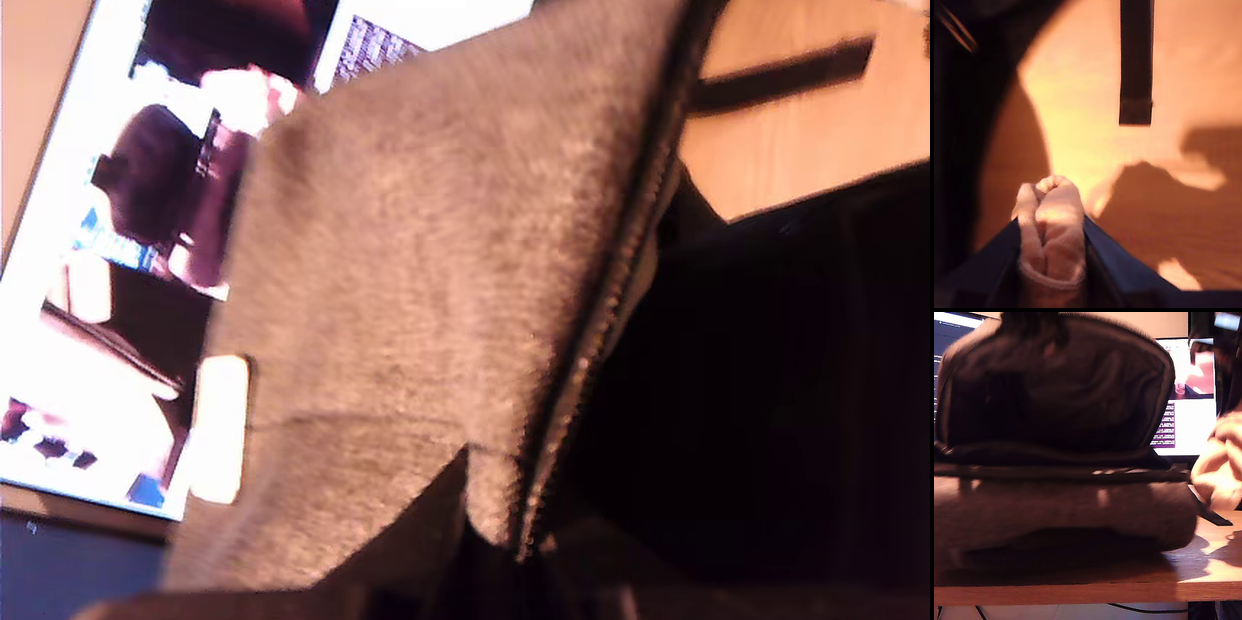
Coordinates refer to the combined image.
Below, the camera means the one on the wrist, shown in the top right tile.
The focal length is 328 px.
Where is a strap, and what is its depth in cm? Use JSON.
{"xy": [1136, 50], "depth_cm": 30.4}
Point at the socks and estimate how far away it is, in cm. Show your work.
Position in the image: (1052, 218)
Edges: (1020, 253), (1084, 250)
Size in the image = √((1084 - 1020)² + (253 - 250)²) = 64 px
True size ≈ 2.0 cm
Depth = focal length · true size / size in the image = 328 · 2.0 / 64 = 10.2 cm
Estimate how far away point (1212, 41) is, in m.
0.293
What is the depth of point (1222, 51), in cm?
29.0
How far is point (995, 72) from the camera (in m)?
0.330
